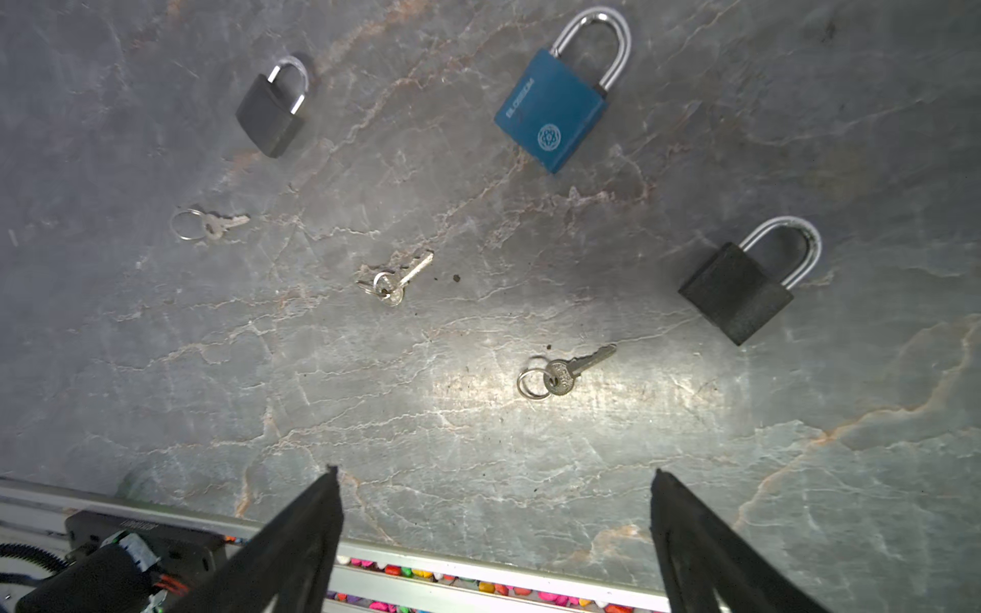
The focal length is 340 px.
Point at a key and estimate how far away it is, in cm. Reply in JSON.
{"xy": [567, 369], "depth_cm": 17.9}
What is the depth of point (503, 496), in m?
0.201
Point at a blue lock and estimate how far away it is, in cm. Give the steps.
Location: (553, 107)
Edge pixels: (536, 55), (605, 108)
Size in the image = sqrt((605 - 536)^2 + (108 - 55)^2) = 87 px
Real size ≈ 3.7 cm
Depth = focal length * real size / size in the image = 340 * 3.7 / 87 = 14.5 cm
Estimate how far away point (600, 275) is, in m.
0.168
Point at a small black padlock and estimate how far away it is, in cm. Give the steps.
Location: (737, 297)
Edge pixels: (730, 243), (789, 302)
Size in the image = sqrt((789 - 730)^2 + (302 - 243)^2) = 83 px
Real size ≈ 3.2 cm
Depth = focal length * real size / size in the image = 340 * 3.2 / 83 = 13.1 cm
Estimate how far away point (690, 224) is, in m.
0.154
